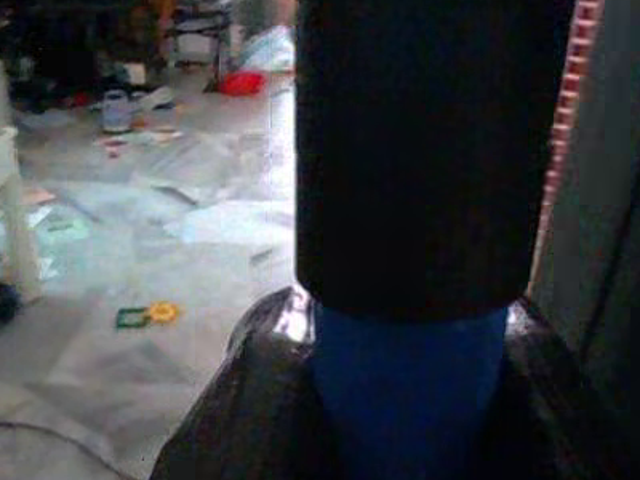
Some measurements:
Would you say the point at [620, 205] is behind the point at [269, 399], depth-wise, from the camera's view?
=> yes
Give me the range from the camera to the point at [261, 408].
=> roughly 6.3 cm
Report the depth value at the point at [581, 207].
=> roughly 83.5 cm
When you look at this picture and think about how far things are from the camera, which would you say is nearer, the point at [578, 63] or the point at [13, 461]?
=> the point at [578, 63]
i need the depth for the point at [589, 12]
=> roughly 75.6 cm
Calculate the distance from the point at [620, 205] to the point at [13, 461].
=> roughly 101.1 cm
